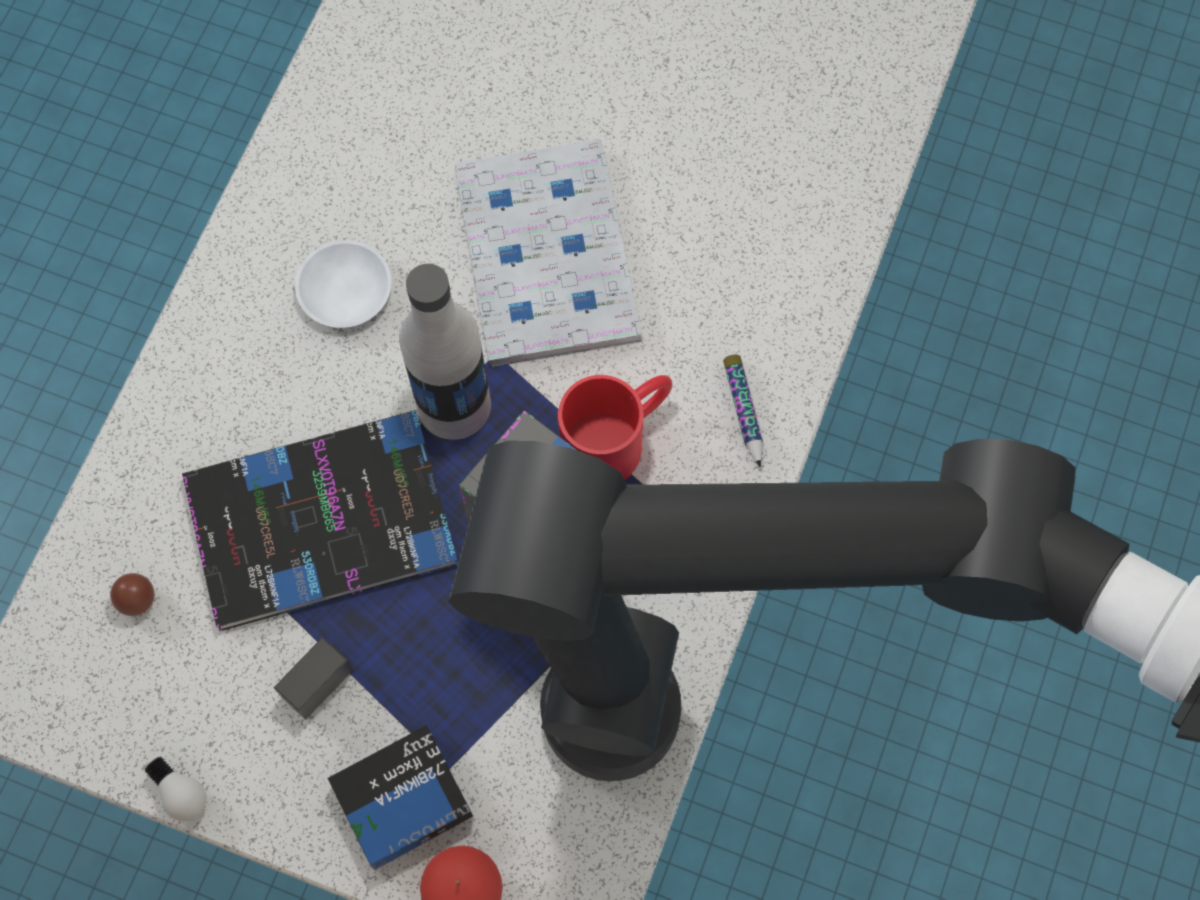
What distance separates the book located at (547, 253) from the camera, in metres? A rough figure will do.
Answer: 1.5 m, roughly.
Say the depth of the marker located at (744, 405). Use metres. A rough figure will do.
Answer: Approximately 1.5 m.
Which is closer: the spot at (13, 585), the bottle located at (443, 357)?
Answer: The bottle located at (443, 357).
